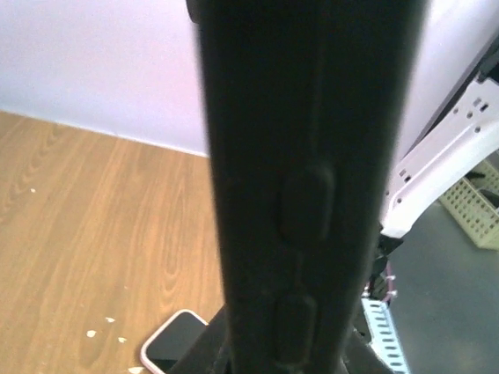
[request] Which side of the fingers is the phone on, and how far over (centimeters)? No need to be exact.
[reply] left by 11
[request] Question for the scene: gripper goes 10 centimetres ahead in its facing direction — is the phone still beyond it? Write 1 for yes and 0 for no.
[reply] 1
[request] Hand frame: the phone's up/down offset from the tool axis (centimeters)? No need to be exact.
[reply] down by 23
